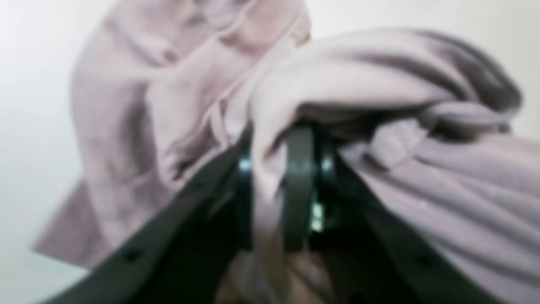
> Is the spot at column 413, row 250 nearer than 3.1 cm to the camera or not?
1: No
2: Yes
1
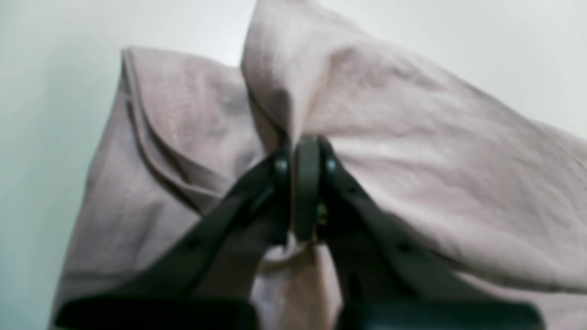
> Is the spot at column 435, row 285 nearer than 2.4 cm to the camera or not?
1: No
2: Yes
1
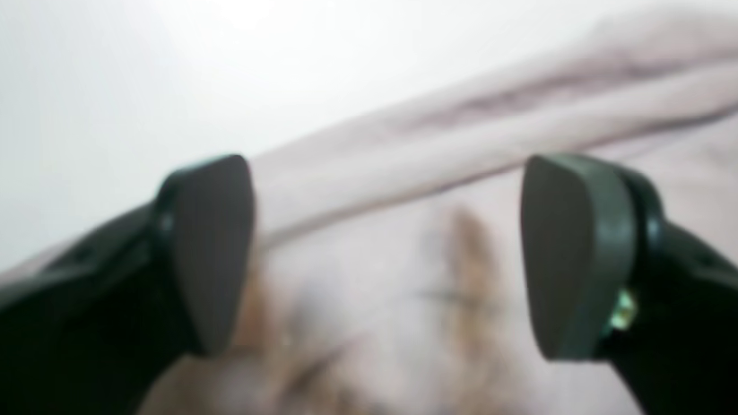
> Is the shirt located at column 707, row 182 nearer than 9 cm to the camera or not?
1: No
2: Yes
1
